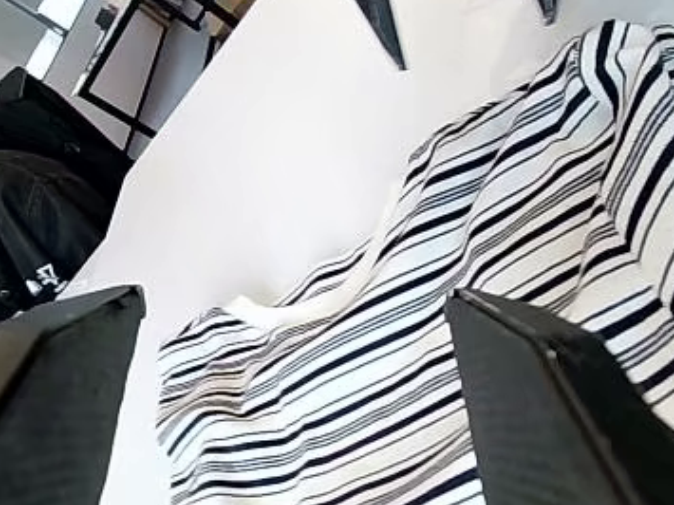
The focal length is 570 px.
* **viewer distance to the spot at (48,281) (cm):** 97.6
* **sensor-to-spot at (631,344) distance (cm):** 17.2
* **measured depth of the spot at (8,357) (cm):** 6.7
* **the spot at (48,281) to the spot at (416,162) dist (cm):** 86.7
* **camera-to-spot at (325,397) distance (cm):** 28.0
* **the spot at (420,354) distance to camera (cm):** 24.8
